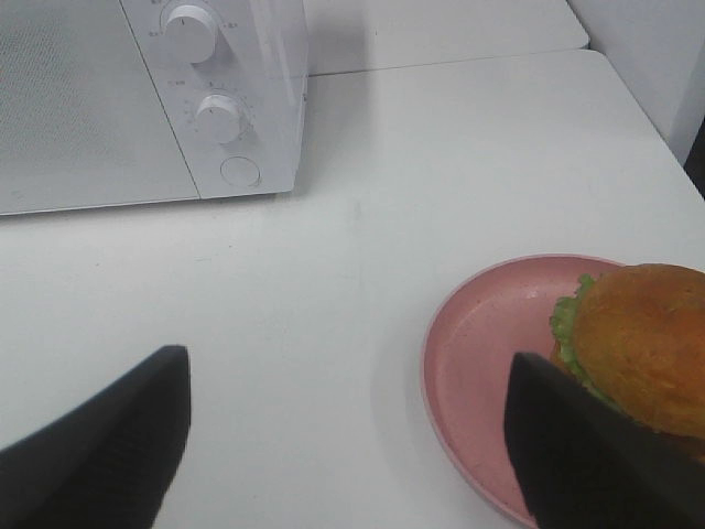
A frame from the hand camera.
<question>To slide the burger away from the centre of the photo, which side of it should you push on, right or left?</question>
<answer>Left</answer>
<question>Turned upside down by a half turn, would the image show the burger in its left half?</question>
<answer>Yes</answer>
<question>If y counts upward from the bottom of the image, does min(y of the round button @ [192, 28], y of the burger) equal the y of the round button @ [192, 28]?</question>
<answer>No</answer>
